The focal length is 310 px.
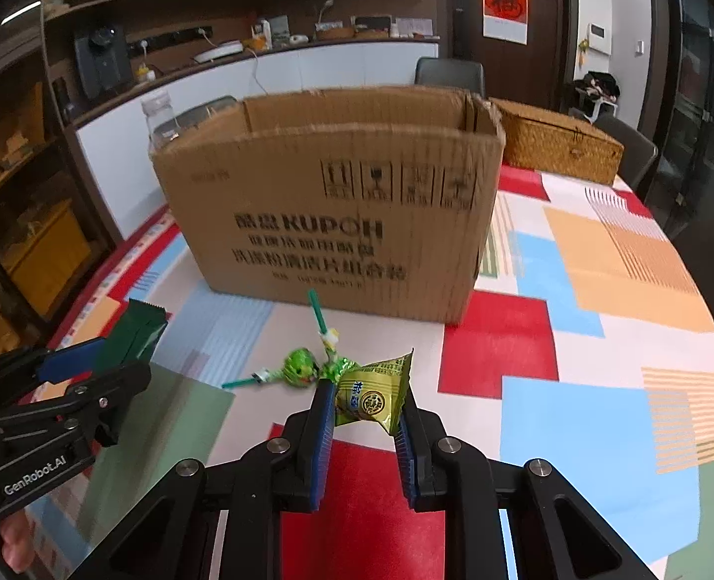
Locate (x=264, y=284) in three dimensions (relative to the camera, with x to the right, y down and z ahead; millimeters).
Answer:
(-77, -5, 248)

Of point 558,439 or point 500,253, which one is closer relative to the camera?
point 558,439

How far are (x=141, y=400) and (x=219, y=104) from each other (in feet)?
3.12

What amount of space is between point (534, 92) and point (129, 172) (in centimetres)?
256.5

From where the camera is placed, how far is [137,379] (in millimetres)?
121

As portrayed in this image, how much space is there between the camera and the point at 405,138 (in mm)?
133

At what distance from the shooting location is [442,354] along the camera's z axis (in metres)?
0.22

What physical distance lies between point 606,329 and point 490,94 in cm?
238.1

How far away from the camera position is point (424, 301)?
21.8cm

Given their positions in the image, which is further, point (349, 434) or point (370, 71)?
point (370, 71)

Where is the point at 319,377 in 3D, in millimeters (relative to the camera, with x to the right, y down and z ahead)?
(-27, 61, 207)

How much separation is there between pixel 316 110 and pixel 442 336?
0.784 feet

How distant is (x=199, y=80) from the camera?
36.39 inches

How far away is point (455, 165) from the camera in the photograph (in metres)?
0.14

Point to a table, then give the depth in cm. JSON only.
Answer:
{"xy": [606, 310], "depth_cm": 22.9}

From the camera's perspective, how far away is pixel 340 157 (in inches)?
5.87

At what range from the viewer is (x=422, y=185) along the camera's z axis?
0.495 ft

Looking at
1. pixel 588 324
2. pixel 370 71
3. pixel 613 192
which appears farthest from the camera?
pixel 370 71
